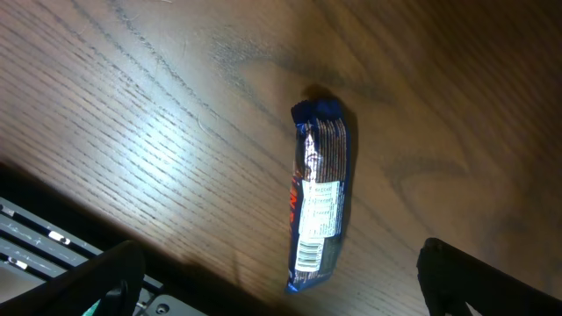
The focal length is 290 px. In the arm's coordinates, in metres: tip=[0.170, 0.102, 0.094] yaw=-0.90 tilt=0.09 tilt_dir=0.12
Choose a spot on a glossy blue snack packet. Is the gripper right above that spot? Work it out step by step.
Glossy blue snack packet: pixel (320, 168)
Spot straight below the gripper: (272, 151)
Offset right in the image: about 0.029 m
Offset up in the image: about -0.001 m
Image right, in the arm's axes = (cos(yaw), sin(yaw)) = (cos(-0.90), sin(-0.90)) = (0.622, -0.783)
Image up, in the arm's axes = (-sin(yaw), cos(yaw)) = (0.783, 0.622)
Move = offset right * image right + offset up * image up = 0.029 * (0.622, -0.783) + (-0.001) * (0.783, 0.622) = (0.017, -0.023) m
New position = tip + move = (0.170, 0.102) + (0.017, -0.023) = (0.187, 0.079) m
Length of the move = sqrt(0.017^2 + (-0.023)^2) = 0.029 m
Lined up (within 0.02 m)? 0.029 >= 0.02, so no
